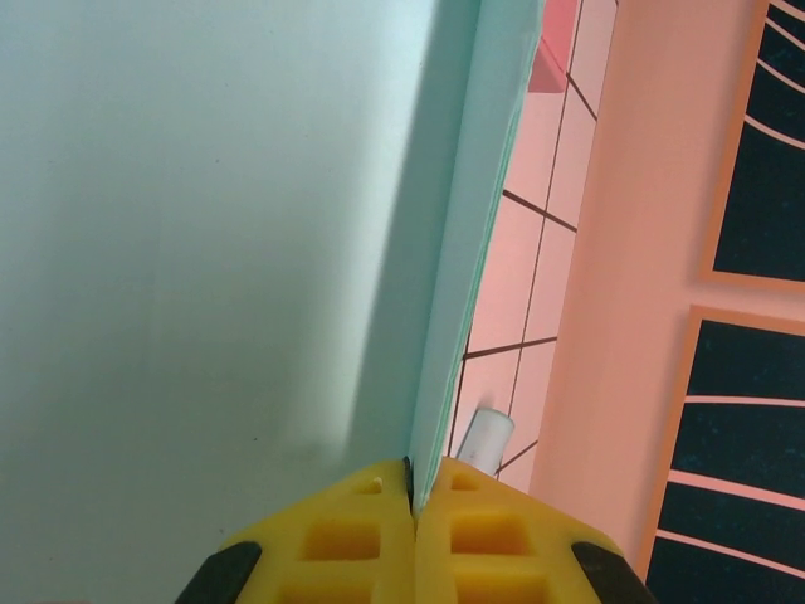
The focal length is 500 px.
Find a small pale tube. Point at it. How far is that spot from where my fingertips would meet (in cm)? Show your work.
Where the fingertips would meet: pixel (413, 490), depth: about 9.3 cm
Small pale tube: pixel (491, 430), depth: about 30.6 cm
Forward = object depth - fingertip depth = 30.6 - 9.3 = 21.3 cm
Right of the fingertips: about 5.3 cm
Down from the fingertips: about 4.2 cm
Distance = sqrt(forward^2 + right^2 + down^2) = sqrt(21.3^2 + 5.3^2 + 4.2^2) = 22.3 cm
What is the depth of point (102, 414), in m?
0.119
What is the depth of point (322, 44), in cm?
15.7
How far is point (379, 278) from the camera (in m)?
0.206
